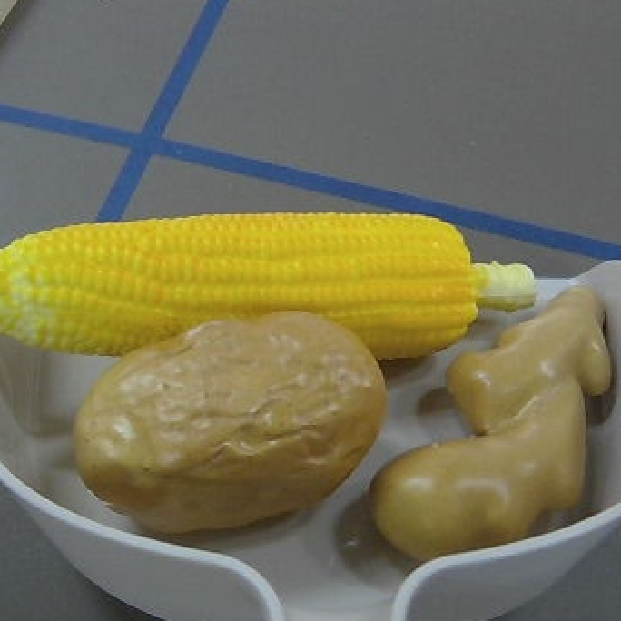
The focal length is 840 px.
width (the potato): 5.7 cm
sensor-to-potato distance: 21.6 cm
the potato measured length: 8.4 cm
